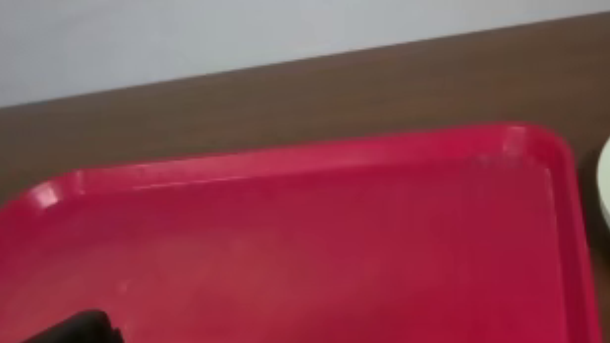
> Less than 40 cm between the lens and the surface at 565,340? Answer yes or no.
Yes.
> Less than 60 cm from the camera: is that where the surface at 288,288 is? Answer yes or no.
Yes.
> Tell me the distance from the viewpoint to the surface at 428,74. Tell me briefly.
Close to 54.1 cm.
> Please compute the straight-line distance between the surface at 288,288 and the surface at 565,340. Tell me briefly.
About 15.3 cm apart.
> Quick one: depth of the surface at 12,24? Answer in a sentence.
It's 69.9 cm away.
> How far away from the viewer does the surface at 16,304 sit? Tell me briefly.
Somewhere near 43.4 cm.
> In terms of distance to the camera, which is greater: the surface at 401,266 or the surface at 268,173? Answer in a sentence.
The surface at 268,173 is the farther one.
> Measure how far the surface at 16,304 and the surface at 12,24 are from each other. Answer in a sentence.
They're about 37.1 cm apart.
